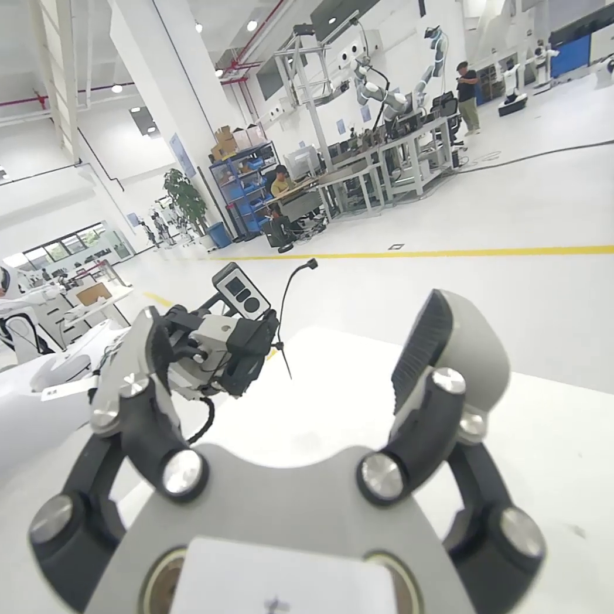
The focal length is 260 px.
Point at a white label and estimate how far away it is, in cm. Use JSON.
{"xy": [227, 579], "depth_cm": 4.3}
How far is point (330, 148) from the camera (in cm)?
411.4
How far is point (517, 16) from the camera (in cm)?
408.0
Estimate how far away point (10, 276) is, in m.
2.02
